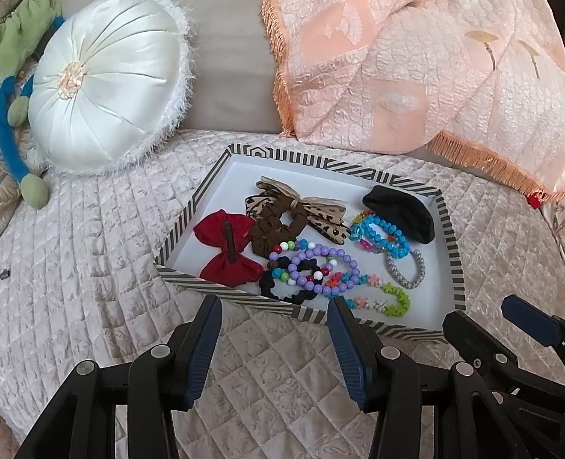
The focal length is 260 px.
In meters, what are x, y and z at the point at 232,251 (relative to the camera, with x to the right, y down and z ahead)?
(-0.052, 0.023, 0.274)

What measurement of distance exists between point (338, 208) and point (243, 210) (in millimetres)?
122

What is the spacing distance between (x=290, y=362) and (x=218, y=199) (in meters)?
0.229

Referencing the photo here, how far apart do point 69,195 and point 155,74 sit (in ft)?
0.855

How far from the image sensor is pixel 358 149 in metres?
0.457

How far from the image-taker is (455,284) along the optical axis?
255 mm

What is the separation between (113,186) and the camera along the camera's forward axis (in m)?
0.373

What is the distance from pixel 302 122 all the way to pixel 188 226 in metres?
0.284

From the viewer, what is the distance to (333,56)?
13.99 inches

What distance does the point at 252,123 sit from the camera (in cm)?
51.0

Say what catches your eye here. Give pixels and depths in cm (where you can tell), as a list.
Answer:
- peach fringed blanket (426, 59): 34.0 cm
- silver bracelet (405, 268)
- brown scrunchie (298, 213): 31.2 cm
- purple bead bracelet (321, 270)
- red bow (230, 255): 27.2 cm
- flower-bead bracelet (384, 297)

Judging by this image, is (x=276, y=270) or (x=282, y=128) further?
(x=282, y=128)

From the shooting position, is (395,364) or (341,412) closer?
(395,364)

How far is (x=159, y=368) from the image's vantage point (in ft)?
0.218

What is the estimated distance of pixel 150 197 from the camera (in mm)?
356

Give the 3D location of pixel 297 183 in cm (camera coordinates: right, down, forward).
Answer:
(2.2, -6.6, 38.0)

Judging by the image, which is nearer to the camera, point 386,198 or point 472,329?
point 472,329

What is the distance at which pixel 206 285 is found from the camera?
0.244m
